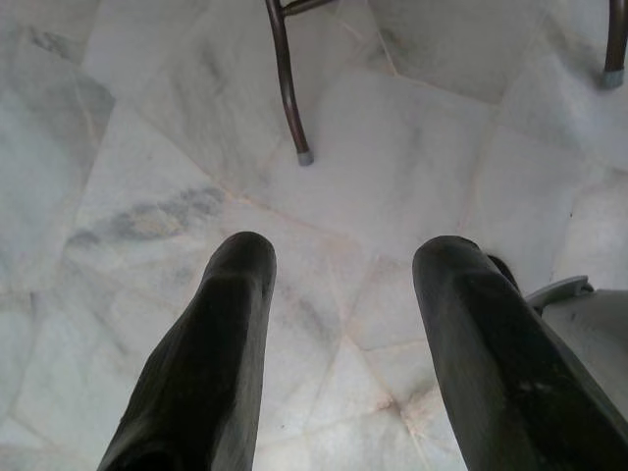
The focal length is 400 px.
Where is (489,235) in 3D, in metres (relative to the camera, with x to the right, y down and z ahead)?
(0.256, -0.004, 0.592)

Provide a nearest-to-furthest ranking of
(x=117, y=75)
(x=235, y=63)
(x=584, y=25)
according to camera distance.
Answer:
(x=584, y=25)
(x=235, y=63)
(x=117, y=75)

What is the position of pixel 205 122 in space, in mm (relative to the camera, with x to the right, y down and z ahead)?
(-198, -208, 724)

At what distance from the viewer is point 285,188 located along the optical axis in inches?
26.54

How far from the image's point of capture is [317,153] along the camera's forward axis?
663mm

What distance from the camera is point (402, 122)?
0.635 meters

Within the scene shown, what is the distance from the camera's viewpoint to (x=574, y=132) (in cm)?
57.4

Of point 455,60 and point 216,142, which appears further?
point 216,142

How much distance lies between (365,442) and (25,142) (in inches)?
35.35

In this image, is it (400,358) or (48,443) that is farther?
(48,443)

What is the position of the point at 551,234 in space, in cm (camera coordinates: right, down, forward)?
(33.8, -0.5, 57.2)

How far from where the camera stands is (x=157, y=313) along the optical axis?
2.403ft

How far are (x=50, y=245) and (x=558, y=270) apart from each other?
35.88 inches

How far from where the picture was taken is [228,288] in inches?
3.02

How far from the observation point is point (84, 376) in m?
0.775

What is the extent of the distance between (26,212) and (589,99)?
1.036 metres

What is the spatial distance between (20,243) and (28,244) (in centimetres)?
2.3

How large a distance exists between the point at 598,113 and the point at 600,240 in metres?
0.183

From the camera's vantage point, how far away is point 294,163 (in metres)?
0.672

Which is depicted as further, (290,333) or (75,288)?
(75,288)

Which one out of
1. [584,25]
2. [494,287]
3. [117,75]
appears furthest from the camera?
[117,75]

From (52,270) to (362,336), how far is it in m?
0.629

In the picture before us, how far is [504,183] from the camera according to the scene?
23.18 inches
